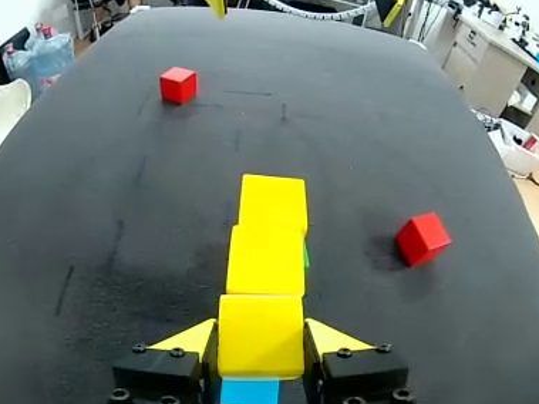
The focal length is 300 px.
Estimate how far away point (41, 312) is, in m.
0.17
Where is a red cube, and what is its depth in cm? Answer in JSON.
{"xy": [181, 81], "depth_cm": 29.7}
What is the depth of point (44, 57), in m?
1.28
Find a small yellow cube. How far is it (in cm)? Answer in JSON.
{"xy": [266, 263], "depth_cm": 11.9}
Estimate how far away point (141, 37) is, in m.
0.44
